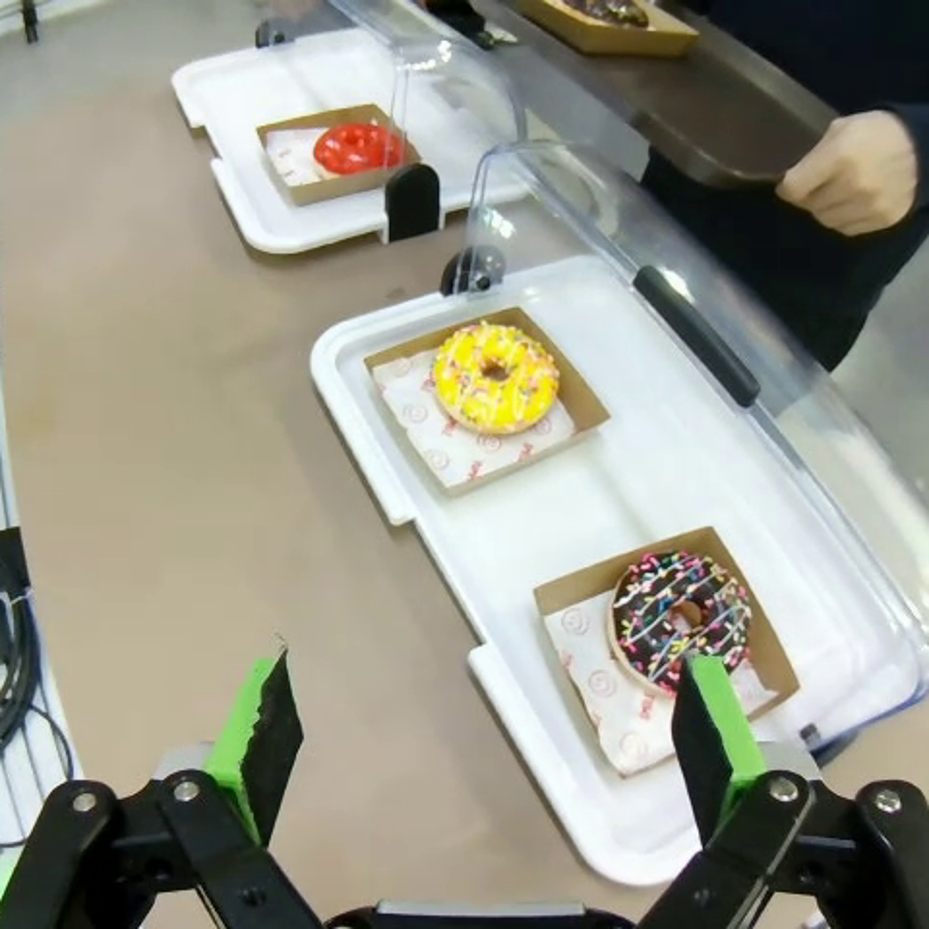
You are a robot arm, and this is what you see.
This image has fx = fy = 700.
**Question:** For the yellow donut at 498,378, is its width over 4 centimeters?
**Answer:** Yes

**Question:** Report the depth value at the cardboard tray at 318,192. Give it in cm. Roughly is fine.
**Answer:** It's about 63 centimeters away.

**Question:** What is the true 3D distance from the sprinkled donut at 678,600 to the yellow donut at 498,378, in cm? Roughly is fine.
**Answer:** Best guess: 21 centimeters.

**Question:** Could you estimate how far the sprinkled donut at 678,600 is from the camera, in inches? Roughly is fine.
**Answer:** Its depth is about 17 inches.

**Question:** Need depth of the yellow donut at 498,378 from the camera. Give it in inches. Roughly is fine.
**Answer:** That's 20 inches.

